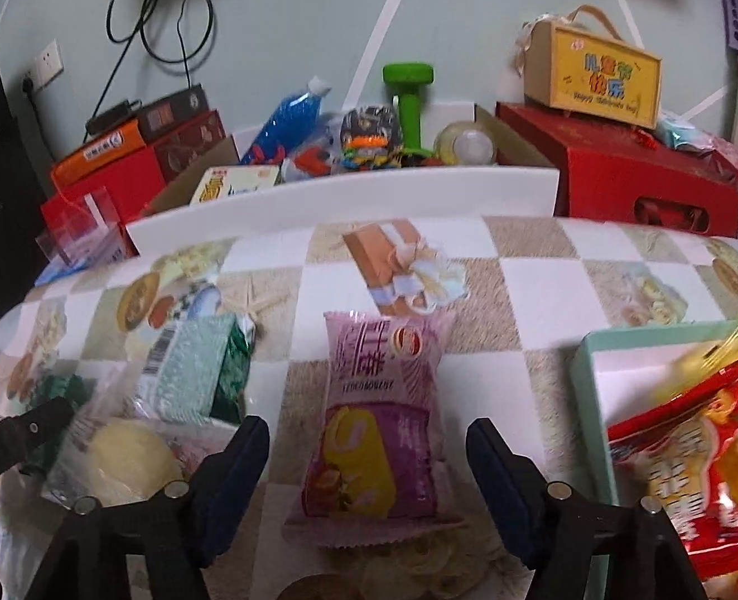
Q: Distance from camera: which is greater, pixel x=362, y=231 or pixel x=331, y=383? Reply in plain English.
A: Depth comparison of pixel x=362, y=231 and pixel x=331, y=383: the farther is pixel x=362, y=231.
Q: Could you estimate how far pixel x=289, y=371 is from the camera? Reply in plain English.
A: The scene depth at pixel x=289, y=371 is 17.0 cm.
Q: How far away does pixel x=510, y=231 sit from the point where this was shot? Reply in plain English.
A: The photo places pixel x=510, y=231 at a depth of 22.2 cm.
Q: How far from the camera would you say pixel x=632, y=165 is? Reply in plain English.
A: The scene depth at pixel x=632, y=165 is 26.4 cm.
